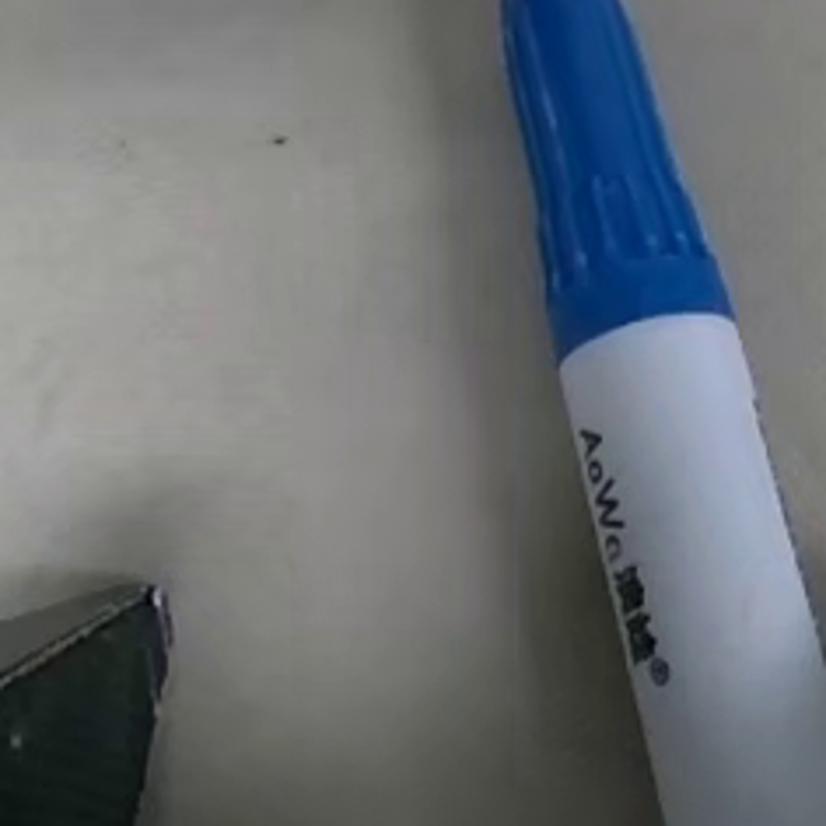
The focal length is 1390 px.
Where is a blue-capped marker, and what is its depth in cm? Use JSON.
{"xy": [708, 617], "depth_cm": 9.1}
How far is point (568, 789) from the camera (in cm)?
10.0
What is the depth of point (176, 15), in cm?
12.0
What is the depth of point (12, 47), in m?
0.12
